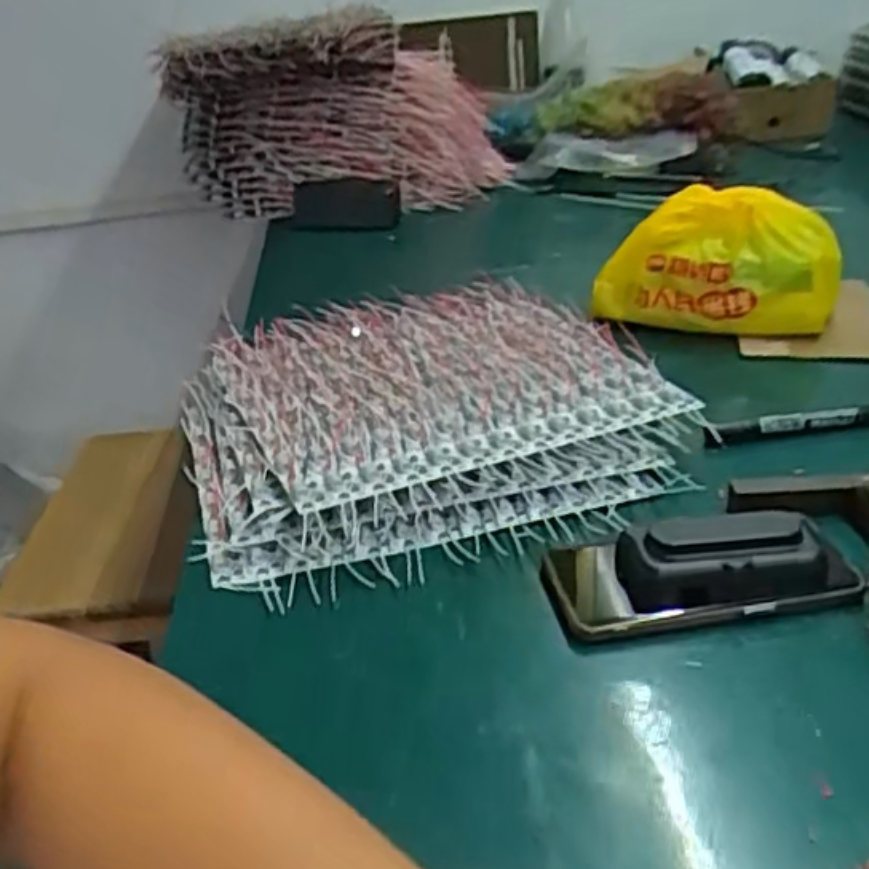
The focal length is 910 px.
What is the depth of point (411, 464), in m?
0.658
